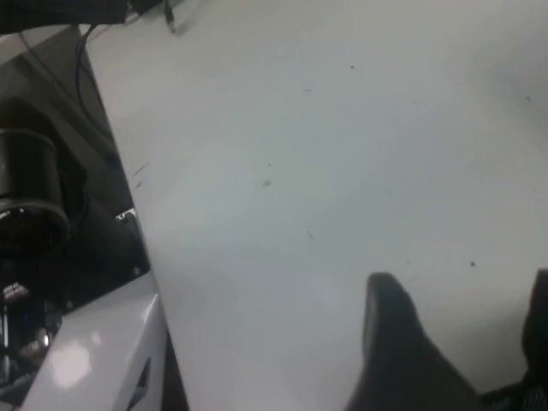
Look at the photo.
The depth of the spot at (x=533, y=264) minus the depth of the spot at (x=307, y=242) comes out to -7.1 cm.
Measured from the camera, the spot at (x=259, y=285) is 44.5 cm away.
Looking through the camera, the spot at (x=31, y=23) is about 31.7 cm away.
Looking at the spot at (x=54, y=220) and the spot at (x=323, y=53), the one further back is the spot at (x=323, y=53).
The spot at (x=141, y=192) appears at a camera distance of 55.7 cm.
